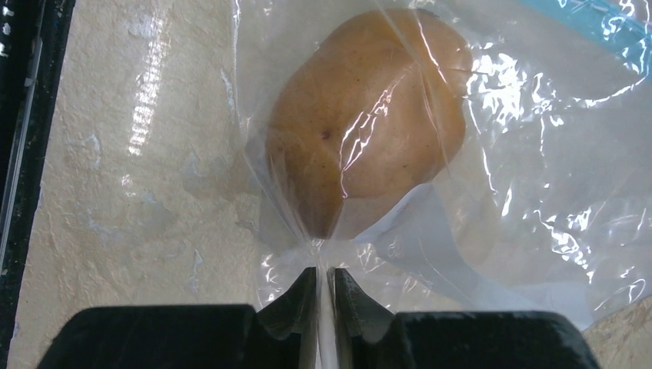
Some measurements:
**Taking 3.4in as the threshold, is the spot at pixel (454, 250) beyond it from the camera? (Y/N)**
Y.

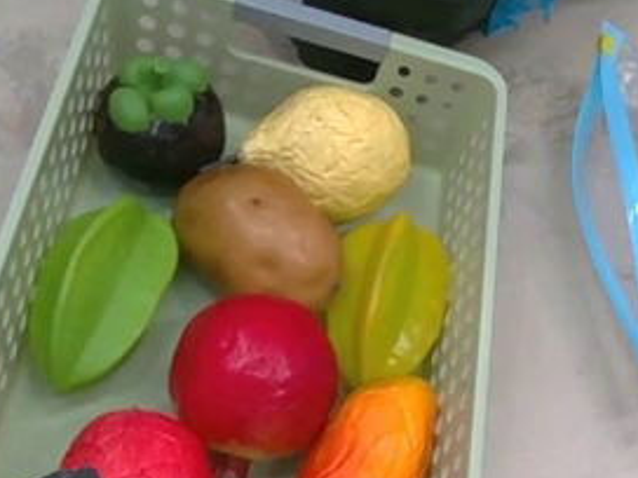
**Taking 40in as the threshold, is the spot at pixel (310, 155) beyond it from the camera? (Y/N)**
N.

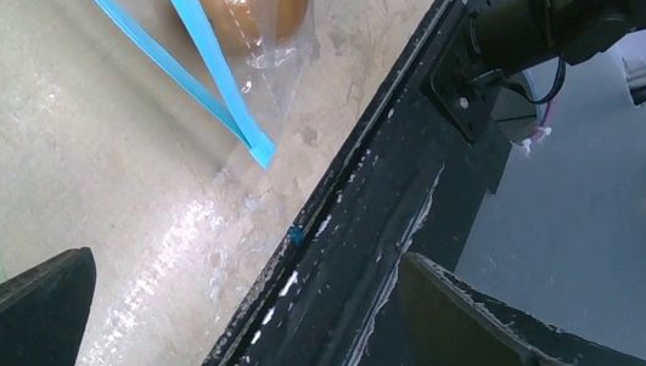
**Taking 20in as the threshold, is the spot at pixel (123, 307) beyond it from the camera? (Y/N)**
N.

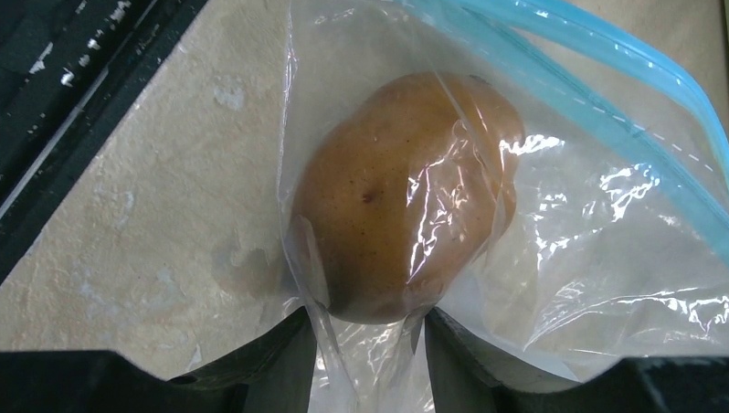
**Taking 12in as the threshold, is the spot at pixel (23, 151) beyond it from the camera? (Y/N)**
N.

